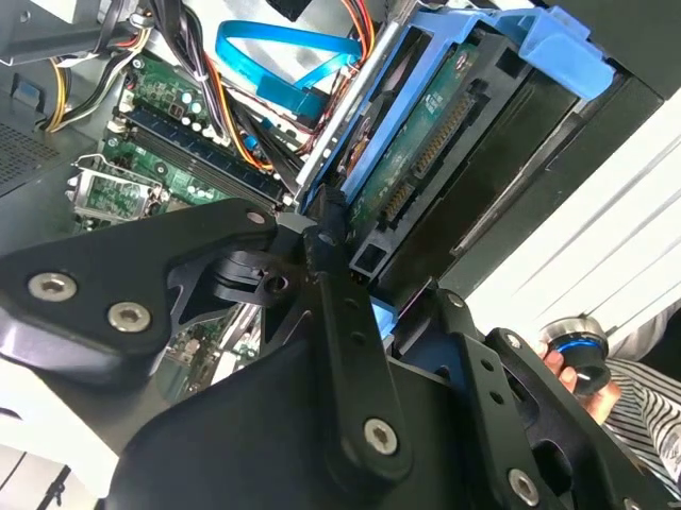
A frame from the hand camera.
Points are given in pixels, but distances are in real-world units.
Q1. The spot at column 142, row 292 and the spot at column 391, row 320: distance? Use a full sentence.
A1. The distance of the spot at column 142, row 292 from the spot at column 391, row 320 is about 3.0 inches.

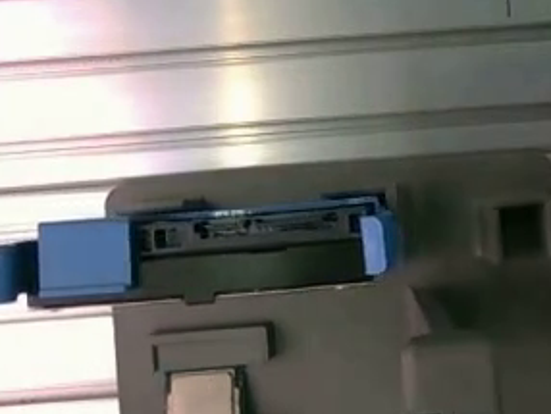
Q2. The spot at column 122, row 413 and the spot at column 174, row 208: distance? Use a full sentence.
A2. The distance of the spot at column 122, row 413 from the spot at column 174, row 208 is about 3.9 inches.

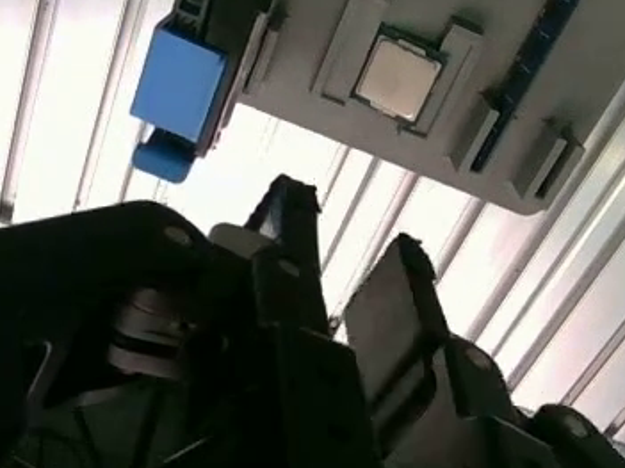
Q3. The spot at column 196, row 127 and the spot at column 342, row 38: distance? Use a full sentence.
A3. The distance of the spot at column 196, row 127 from the spot at column 342, row 38 is about 6.0 inches.

